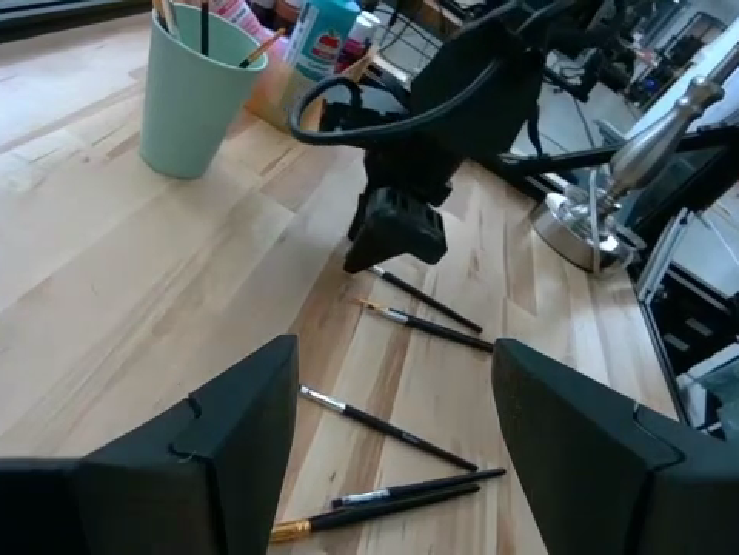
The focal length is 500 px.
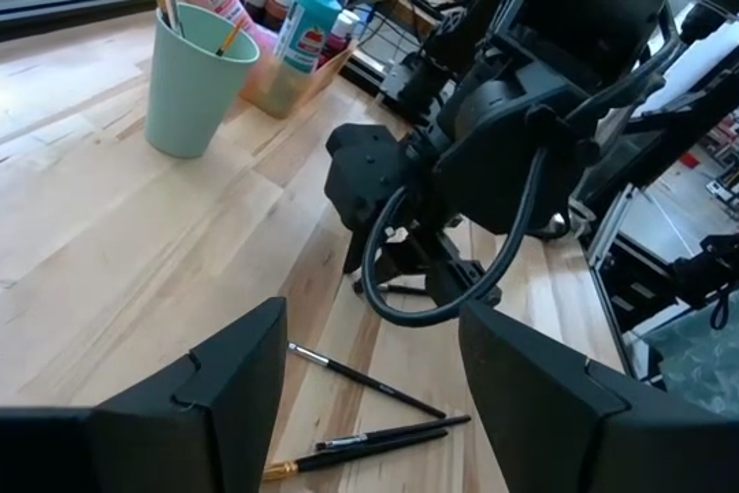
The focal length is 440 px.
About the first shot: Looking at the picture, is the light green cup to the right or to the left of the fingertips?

left

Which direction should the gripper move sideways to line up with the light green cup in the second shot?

left

